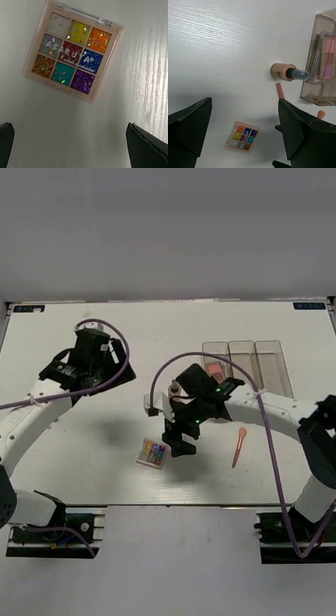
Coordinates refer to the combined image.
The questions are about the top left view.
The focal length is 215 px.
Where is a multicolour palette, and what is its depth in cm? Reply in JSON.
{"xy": [73, 50], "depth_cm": 19.2}
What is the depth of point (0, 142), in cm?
12.6
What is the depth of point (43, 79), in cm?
19.9
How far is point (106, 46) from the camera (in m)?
0.188
